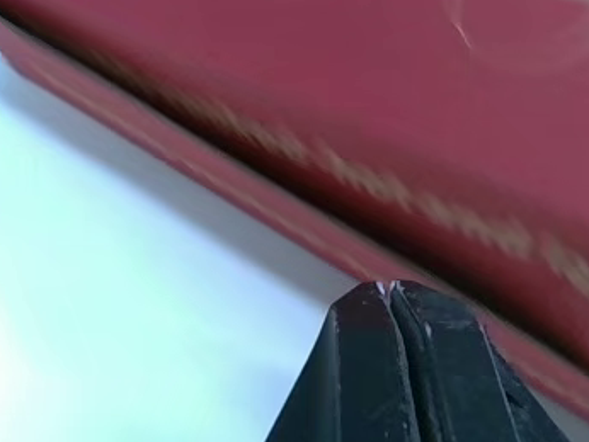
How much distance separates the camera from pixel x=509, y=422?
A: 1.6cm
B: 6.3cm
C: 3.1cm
B
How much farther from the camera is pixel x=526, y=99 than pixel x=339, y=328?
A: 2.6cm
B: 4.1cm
B
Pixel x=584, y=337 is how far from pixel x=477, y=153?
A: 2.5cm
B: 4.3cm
B
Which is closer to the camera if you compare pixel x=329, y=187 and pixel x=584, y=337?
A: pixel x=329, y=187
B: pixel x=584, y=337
B
